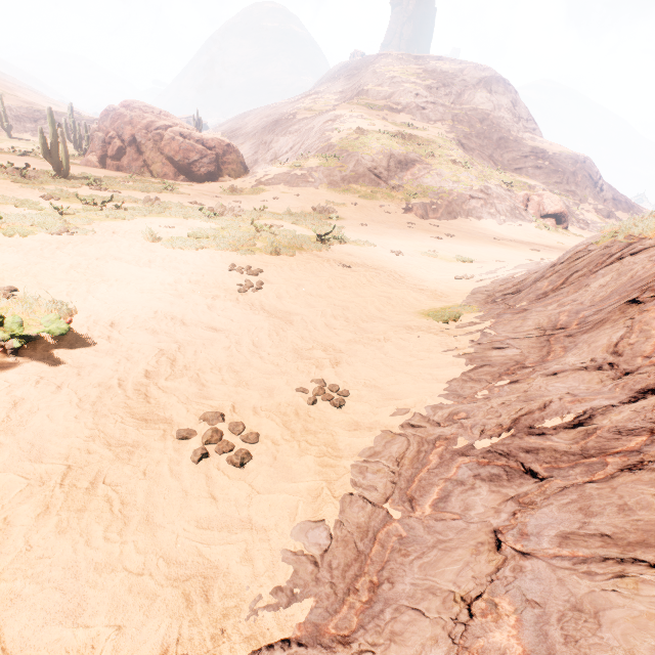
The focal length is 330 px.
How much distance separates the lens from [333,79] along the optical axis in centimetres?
6731

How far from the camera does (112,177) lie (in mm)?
19234

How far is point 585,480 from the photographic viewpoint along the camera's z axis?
5.76 ft

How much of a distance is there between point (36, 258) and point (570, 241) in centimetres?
3373

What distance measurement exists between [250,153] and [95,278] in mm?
47738

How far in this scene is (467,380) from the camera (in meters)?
3.49

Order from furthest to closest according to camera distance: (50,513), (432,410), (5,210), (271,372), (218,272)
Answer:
1. (5,210)
2. (218,272)
3. (271,372)
4. (432,410)
5. (50,513)

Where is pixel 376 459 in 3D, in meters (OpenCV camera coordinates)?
(0.40, 1.08, 2.68)

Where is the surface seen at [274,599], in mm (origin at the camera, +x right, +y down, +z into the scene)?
(-279, 1439, 1734)

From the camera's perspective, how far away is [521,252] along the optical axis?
56.6 feet

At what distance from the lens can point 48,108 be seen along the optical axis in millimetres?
14531

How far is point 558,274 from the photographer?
224 inches

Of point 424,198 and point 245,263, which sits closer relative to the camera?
point 245,263

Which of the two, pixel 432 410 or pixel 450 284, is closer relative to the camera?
pixel 432 410

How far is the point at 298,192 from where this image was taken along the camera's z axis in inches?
895

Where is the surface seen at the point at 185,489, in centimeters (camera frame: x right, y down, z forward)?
(-108, 124, 249)

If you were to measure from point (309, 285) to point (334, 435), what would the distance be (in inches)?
188

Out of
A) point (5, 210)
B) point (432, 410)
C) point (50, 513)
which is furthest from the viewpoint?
point (5, 210)

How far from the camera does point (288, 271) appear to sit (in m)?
8.00

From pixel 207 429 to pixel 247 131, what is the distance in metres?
63.1

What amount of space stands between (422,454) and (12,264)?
761 cm

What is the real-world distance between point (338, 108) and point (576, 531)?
5035 cm

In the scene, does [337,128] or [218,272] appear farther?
[337,128]
